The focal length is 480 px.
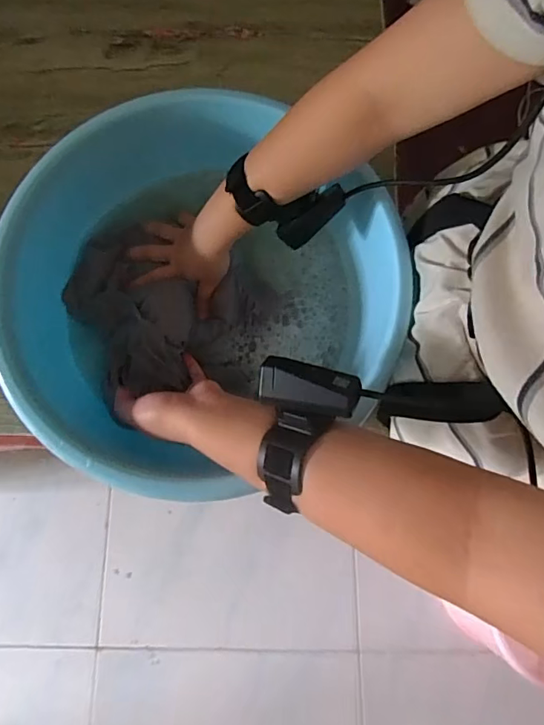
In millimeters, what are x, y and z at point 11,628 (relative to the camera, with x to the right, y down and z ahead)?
(-659, 631, 1332)

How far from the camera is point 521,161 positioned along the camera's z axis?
1.048 feet

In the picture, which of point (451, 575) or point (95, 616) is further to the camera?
point (95, 616)

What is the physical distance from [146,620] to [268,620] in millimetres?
305

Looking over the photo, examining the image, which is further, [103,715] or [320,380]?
[103,715]

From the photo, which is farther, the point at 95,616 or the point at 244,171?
the point at 95,616

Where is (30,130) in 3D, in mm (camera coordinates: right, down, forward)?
(-337, -328, 599)

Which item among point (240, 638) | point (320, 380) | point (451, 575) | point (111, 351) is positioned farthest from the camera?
point (240, 638)

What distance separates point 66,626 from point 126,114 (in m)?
1.31

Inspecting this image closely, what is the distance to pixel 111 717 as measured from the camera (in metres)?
1.36

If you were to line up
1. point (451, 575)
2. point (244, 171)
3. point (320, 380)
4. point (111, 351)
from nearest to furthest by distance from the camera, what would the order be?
point (451, 575) < point (320, 380) < point (244, 171) < point (111, 351)

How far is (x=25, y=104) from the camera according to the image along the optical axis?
1.989 ft

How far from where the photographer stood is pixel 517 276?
1.015 ft

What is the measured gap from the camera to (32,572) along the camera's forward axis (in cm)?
133.4

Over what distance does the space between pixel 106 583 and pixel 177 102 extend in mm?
1250

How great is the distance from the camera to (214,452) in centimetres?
39.6

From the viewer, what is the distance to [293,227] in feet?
1.46

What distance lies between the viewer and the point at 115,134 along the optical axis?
1.473 feet

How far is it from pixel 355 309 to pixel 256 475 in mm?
232

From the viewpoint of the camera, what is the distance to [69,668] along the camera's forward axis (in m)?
1.39

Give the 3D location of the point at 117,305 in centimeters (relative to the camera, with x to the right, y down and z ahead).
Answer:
(-17.7, -7.3, 53.1)

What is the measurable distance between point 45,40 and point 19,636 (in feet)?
4.49

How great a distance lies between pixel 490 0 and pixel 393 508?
0.925ft
